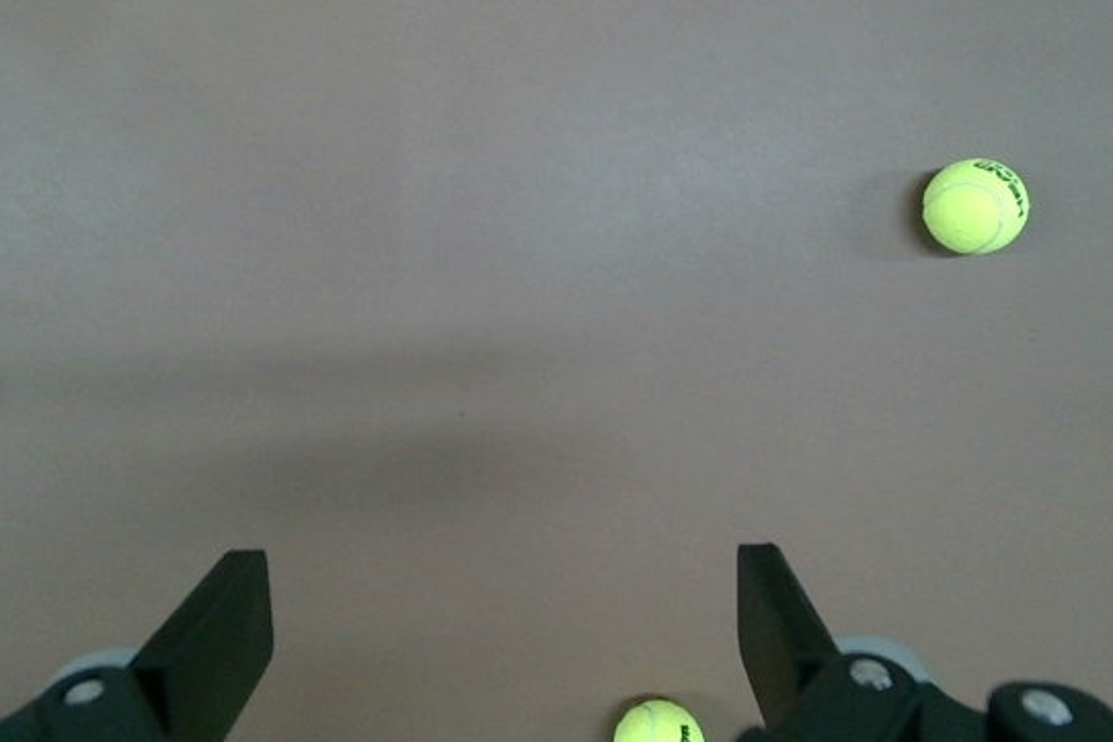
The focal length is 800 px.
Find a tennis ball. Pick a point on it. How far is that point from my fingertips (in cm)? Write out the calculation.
Where the fingertips would meet: pixel (504, 558), depth ~ 16.4 cm
Tennis ball: pixel (974, 208), depth ~ 53.4 cm
Forward = object depth - fingertip depth = 53.4 - 16.4 = 37.0 cm
Right of the fingertips ~ 29.3 cm
Down from the fingertips ~ -10.0 cm
Distance = sqrt(forward**2 + right**2 + down**2) = sqrt(37.0**2 + 29.3**2 + (-10.0)**2) = 48.2 cm
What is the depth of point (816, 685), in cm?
10.5
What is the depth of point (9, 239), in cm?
59.5
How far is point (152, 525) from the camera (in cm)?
60.4
